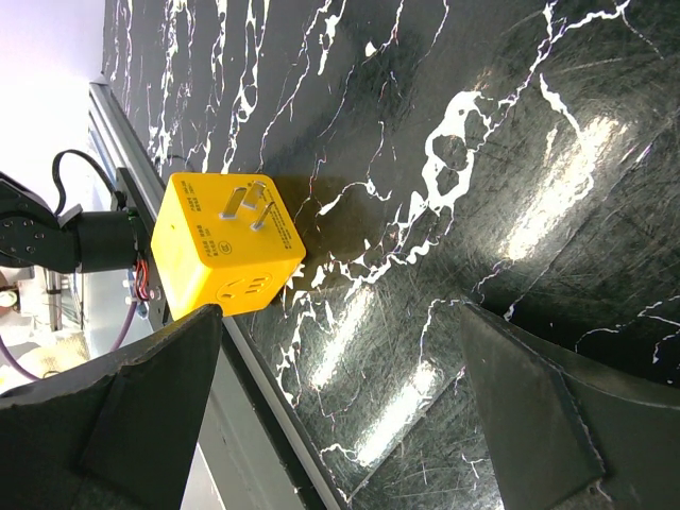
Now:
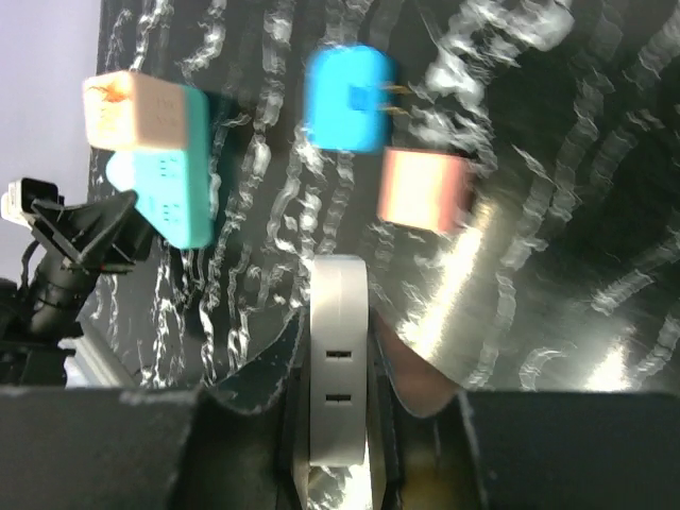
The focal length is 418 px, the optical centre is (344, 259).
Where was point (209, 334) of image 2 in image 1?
[223, 17]
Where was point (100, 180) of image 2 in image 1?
out of view
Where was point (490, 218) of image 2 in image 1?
out of view
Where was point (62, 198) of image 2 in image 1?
out of view
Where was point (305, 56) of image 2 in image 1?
out of view
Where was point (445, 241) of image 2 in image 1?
out of view
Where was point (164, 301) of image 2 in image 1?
out of view
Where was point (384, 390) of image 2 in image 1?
on the gripper
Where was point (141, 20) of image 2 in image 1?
out of view
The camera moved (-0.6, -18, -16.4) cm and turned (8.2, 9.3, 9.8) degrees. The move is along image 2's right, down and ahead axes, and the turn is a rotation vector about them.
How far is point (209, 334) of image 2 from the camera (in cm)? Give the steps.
Same point in image 1: (223, 17)
Lens distortion: small
Without the rotation = (223, 17) rotated by (-8.2, -9.3, -9.8) degrees = (121, 107)
Parallax in y = 107 − 334 = -227 px
Pixels from centre = 107 − 259 = -152 px
Depth = (focal length × move down − pixels from centre × move ahead) / parallax = (418 × (-18) − (-152) × (-16.4)) / (-227) = (-7524 − 2492.8) / (-227) = -10016.8 / (-227) = 44.1 cm
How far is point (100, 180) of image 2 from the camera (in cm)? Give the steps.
Same point in image 1: out of view, so can't triangulate
Estimated depth ≈ 56.4 cm
